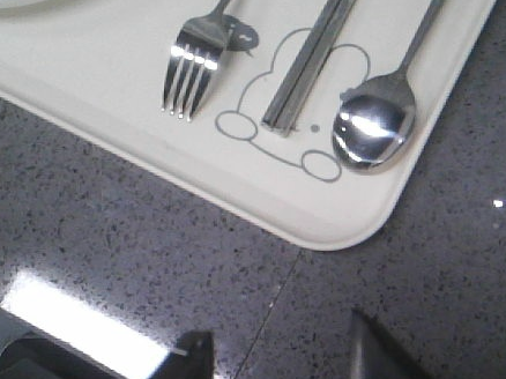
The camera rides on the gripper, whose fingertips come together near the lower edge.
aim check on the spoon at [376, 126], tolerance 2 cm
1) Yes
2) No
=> 2)
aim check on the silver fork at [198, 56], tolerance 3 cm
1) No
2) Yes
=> 1)
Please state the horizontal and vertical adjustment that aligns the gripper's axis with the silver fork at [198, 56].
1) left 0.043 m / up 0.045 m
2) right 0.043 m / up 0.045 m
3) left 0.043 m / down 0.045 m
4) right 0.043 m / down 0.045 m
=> 1)
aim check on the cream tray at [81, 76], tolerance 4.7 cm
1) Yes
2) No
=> 2)
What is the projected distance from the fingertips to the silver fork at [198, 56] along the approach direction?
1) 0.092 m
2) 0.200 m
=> 2)
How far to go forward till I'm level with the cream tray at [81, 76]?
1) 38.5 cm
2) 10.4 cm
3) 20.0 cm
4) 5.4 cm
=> 3)
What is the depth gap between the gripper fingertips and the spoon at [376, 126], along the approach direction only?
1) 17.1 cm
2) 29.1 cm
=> 1)
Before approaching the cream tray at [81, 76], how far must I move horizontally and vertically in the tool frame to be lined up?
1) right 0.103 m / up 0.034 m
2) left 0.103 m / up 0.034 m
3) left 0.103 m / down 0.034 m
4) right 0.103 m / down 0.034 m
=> 2)
